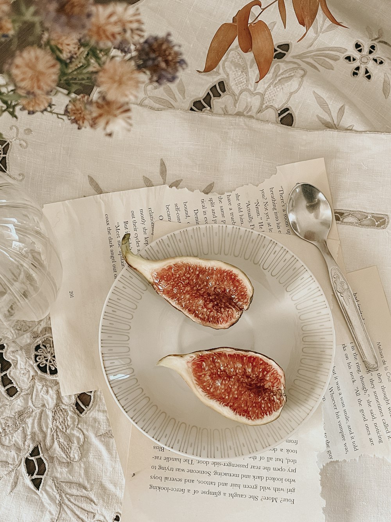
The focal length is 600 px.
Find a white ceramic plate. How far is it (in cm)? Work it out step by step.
Location: (258, 329)
Opposite edges: (112, 390), (323, 296)
Span in the image = sqrt((323 - 112)**2 + (390 - 296)**2) = 231 px
True span ~ 16.9 cm
Depth = focal length * true span / span in the image = 600 * 16.9 / 231 = 43.9 cm
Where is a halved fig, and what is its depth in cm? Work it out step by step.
Location: (196, 286)
Opposite edges: (122, 253), (248, 307)
Span in the image = sqrt((248 - 122)**2 + (307 - 253)**2) = 137 px
True span ~ 10.0 cm
Depth = focal length * true span / span in the image = 600 * 10.0 / 137 = 43.8 cm
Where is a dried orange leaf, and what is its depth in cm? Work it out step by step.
Location: (262, 47)
Opposite edges: (259, 20), (265, 75)
Span in the image = sqrt((265 - 259)**2 + (75 - 20)**2) = 55 px
True span ~ 4.1 cm
Depth = focal length * true span / span in the image = 600 * 4.1 / 55 = 44.7 cm
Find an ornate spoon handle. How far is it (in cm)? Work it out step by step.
Location: (350, 309)
Opposite edges: (321, 244), (375, 369)
Span in the image = sqrt((375 - 321)**2 + (369 - 244)**2) = 136 px
True span ~ 10.2 cm
Depth = focal length * true span / span in the image = 600 * 10.2 / 136 = 45.0 cm
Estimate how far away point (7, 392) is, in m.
0.45
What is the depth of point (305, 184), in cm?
46.3
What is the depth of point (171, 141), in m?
0.48
